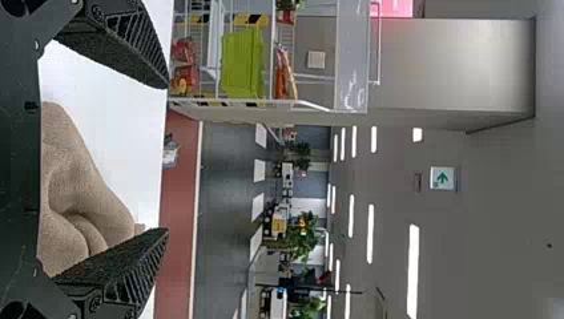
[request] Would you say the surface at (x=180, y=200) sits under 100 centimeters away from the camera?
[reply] No.
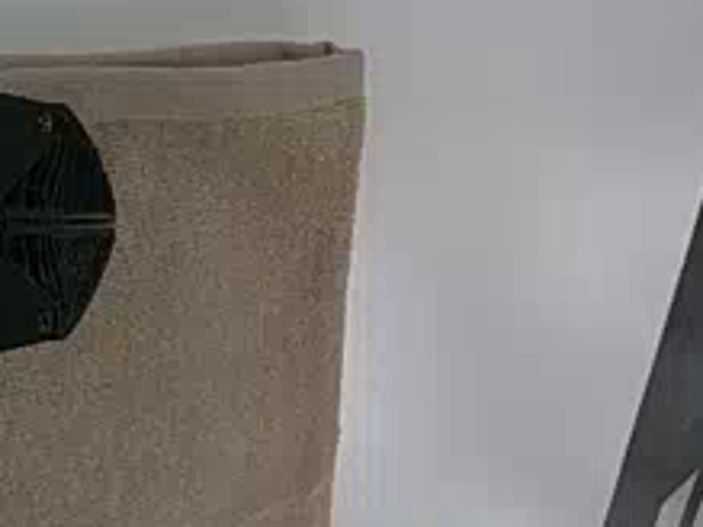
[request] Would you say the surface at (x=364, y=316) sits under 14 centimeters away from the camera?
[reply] No.
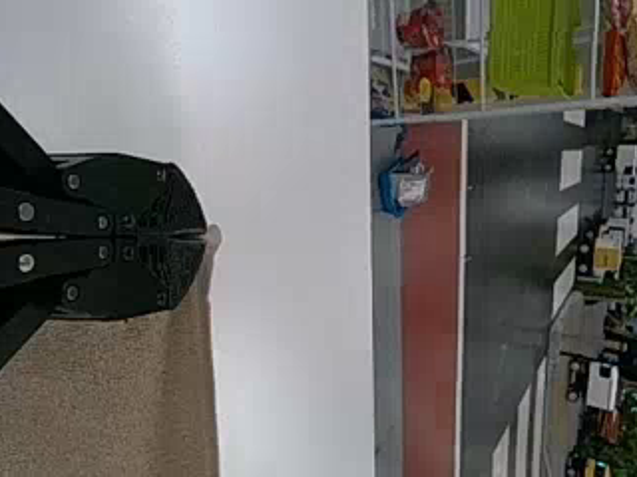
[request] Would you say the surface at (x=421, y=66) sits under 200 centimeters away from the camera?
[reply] Yes.
